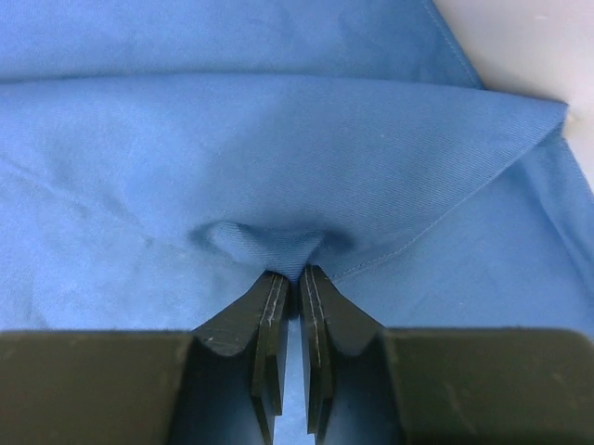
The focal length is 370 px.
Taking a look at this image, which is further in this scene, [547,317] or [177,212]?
[547,317]

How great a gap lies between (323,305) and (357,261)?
2.55 inches

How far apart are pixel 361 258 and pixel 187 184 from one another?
0.252 feet

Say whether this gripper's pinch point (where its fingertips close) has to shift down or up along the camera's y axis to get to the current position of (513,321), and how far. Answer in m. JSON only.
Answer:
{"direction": "down", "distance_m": 0.029}

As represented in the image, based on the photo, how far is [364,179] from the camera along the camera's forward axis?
0.465 feet

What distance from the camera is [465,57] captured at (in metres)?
0.153

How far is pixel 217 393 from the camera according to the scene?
1.80 inches

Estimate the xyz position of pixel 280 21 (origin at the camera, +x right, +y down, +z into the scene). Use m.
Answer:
(-0.005, -0.075, 0.137)

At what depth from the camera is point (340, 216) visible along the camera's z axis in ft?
0.467

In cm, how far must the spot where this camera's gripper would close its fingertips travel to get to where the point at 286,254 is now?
1.2

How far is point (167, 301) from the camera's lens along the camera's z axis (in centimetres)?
15.2

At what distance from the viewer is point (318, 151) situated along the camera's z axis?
0.139m

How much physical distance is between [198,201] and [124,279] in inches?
1.84

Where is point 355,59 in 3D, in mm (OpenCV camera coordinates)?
(24, -64, 145)

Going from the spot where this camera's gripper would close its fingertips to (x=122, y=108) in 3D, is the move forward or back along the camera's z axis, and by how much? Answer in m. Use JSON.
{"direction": "back", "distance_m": 0.021}

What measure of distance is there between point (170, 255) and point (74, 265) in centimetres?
3.7

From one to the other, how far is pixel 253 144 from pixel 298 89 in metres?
0.026

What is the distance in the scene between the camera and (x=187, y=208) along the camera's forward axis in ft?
0.453

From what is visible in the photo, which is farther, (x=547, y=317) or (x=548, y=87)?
(x=547, y=317)

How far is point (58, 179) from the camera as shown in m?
0.135

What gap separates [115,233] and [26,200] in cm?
3.5

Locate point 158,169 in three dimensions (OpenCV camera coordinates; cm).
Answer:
(-5.0, -1.9, 13.4)

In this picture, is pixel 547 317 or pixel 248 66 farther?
pixel 547 317

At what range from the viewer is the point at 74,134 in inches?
5.10

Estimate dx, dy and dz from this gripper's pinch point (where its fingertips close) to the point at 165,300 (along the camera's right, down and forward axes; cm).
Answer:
(-5.1, 1.4, 0.2)
